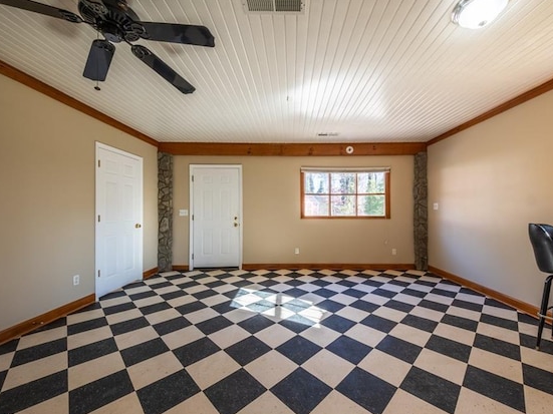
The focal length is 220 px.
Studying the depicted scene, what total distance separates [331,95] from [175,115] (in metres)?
2.15

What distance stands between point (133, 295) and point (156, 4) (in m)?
3.27

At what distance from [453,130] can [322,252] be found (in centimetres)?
302

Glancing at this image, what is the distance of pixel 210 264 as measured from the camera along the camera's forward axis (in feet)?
14.7

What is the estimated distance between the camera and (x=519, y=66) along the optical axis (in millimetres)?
1887

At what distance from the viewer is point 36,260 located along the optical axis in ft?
8.12

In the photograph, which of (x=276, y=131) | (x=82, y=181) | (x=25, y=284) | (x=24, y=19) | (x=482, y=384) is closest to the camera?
(x=482, y=384)

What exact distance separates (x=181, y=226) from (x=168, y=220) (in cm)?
25

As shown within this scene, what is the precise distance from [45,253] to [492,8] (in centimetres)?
435

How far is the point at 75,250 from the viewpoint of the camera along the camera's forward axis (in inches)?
113

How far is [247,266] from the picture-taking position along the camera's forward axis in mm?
4416

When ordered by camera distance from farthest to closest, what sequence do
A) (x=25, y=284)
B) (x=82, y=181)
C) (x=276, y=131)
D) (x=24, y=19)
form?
(x=276, y=131) → (x=82, y=181) → (x=25, y=284) → (x=24, y=19)

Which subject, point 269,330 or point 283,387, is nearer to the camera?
point 283,387

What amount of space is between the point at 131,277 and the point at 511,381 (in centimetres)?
456

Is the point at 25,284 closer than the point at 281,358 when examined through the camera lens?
No

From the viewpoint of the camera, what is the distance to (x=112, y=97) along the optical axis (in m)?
2.79

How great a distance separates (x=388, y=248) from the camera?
420 cm

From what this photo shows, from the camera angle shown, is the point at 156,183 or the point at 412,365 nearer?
the point at 412,365

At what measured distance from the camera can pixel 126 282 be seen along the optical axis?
3647mm

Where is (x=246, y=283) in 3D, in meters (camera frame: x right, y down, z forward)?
(-0.45, 1.23, 3.60)

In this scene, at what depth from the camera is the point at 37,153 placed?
250 cm

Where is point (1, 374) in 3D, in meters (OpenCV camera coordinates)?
(-1.96, 1.21, 1.75)

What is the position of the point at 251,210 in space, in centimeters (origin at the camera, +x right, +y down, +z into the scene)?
(-46, 7, 443)
